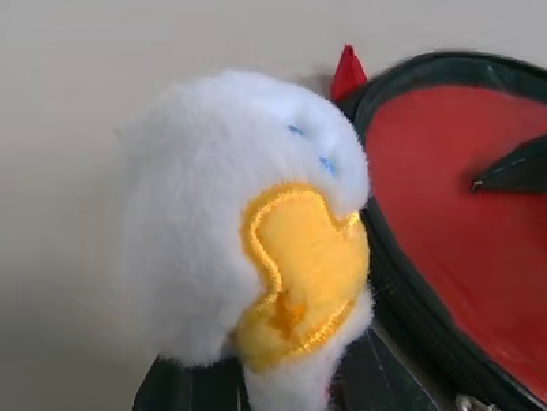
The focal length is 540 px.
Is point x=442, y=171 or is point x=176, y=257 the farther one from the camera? point x=442, y=171
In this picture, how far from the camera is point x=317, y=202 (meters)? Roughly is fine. 0.07
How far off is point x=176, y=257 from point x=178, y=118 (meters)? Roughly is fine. 0.02
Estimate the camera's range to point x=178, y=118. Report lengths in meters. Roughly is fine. 0.07
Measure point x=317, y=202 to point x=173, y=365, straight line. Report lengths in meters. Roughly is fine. 0.03
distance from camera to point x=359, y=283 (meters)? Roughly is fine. 0.07
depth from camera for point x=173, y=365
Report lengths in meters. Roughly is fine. 0.06
